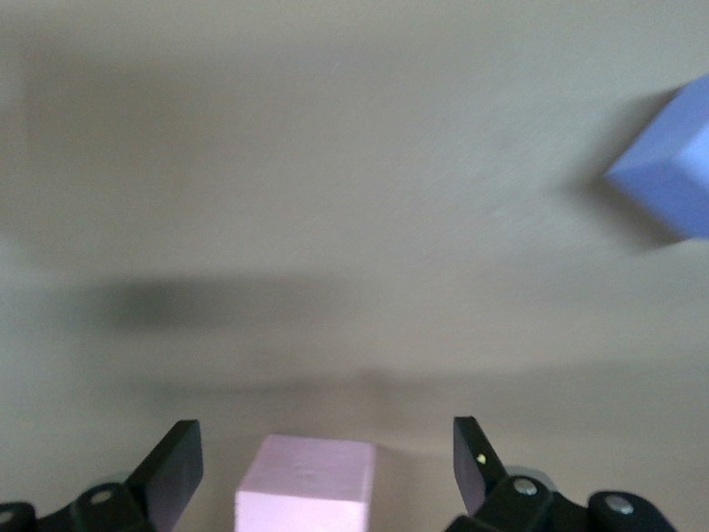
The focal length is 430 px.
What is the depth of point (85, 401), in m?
0.27
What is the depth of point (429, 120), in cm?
24.0
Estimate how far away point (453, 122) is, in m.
0.24
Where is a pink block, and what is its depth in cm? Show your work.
Position in the image: (307, 483)
Endpoints: (240, 483), (371, 483)
Size in the image = 371 − 240 = 131 px
Actual size ≈ 6.5 cm
Depth = focal length × actual size ÷ size in the image = 430 × 6.5 ÷ 131 = 21.3 cm
